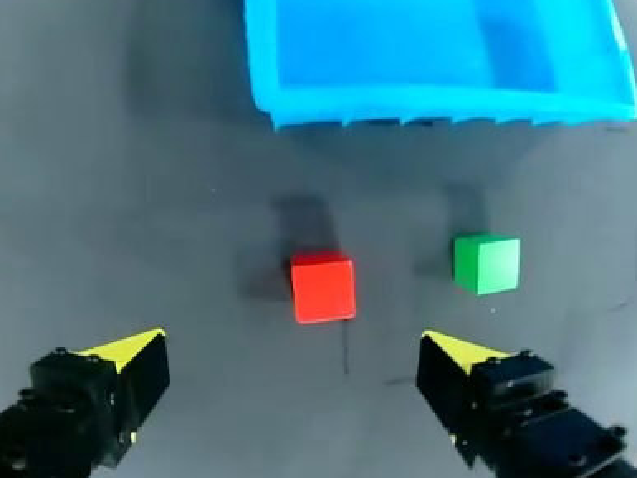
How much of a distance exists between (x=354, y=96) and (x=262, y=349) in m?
0.148

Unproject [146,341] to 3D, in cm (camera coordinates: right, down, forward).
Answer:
(-4.9, 3.1, 9.0)

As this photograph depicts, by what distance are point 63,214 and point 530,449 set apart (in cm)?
24.0

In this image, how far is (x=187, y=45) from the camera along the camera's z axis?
17.1cm

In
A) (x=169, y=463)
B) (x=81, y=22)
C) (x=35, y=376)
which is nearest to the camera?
(x=35, y=376)

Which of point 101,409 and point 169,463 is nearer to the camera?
point 101,409

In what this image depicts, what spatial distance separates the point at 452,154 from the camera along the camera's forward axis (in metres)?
0.193

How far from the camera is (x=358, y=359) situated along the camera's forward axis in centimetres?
20.3

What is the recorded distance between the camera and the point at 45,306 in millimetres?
177

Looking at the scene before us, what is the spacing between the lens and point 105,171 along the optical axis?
17.5cm

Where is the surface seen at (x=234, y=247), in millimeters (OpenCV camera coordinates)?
(-46, 5, 188)

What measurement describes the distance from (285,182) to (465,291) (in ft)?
0.426

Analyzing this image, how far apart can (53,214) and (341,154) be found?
18.3cm

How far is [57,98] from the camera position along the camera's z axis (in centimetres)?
16.5

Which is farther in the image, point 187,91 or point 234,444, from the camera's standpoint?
point 234,444

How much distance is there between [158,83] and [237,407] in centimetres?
20.5

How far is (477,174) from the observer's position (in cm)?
19.6

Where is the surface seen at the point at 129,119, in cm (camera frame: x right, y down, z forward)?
(-10.9, -6.8, 17.3)

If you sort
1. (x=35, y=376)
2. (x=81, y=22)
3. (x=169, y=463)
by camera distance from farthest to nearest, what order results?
1. (x=169, y=463)
2. (x=81, y=22)
3. (x=35, y=376)

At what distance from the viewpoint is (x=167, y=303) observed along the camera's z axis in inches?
7.39

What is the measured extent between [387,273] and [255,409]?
0.389 feet

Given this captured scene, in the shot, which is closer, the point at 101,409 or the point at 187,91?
the point at 101,409

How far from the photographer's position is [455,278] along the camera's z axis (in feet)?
0.663
